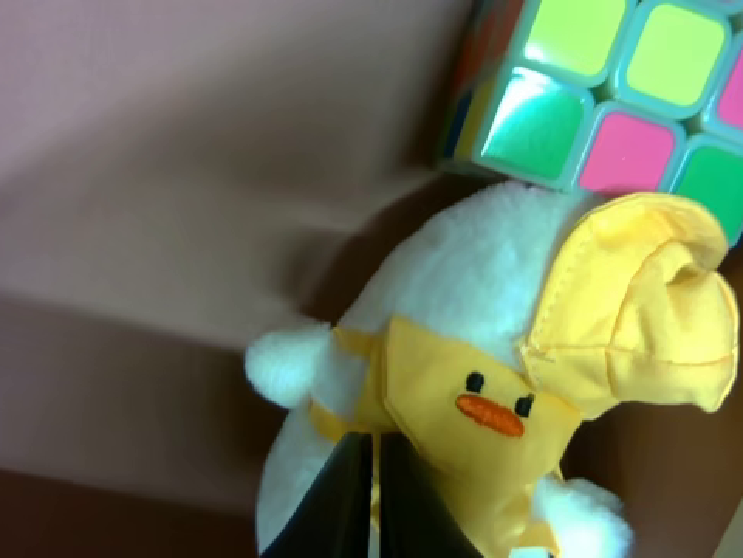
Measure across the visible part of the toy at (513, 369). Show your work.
Real size: about 10.0 cm
Opposite edges: (246, 362), (732, 376)
Size in the image = sqrt((732 - 246)^2 + (376 - 362)^2) = 486 px
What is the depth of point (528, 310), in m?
0.09
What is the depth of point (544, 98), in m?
0.09
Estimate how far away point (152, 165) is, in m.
0.14
